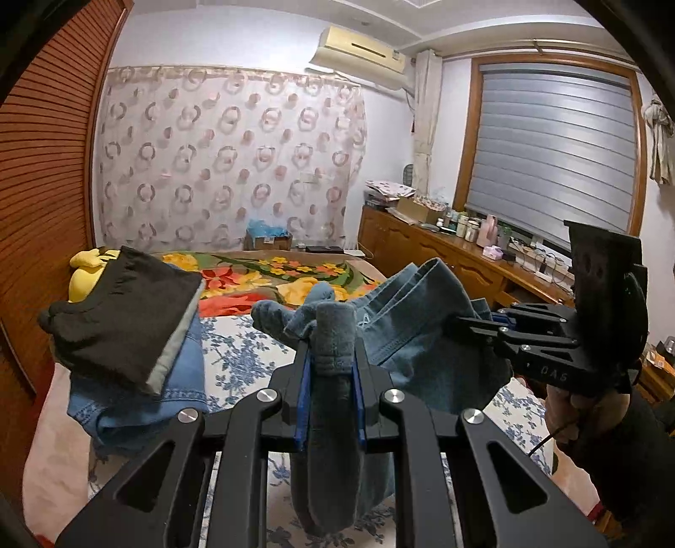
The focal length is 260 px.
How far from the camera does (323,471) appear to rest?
0.309ft

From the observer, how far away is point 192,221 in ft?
5.860

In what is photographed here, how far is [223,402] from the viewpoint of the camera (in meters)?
0.274

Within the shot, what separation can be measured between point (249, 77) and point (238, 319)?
6.425ft

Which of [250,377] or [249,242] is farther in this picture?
[249,242]

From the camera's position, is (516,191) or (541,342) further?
(516,191)

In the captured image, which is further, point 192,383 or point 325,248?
point 325,248

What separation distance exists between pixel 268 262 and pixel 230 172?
3.137 feet

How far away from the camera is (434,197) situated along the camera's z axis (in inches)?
80.26

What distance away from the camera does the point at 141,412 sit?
0.158 meters

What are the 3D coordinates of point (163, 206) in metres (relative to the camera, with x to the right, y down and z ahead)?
(-1.274, -0.598, 1.637)

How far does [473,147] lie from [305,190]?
4.710 ft

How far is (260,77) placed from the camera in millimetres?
1466

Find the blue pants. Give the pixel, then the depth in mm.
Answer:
(405, 333), 169 mm

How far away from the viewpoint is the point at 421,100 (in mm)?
1760

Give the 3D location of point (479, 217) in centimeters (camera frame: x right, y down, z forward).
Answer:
(116.3, -52.7, 176.1)

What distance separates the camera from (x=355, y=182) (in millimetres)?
2182

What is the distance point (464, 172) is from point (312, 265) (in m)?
1.451
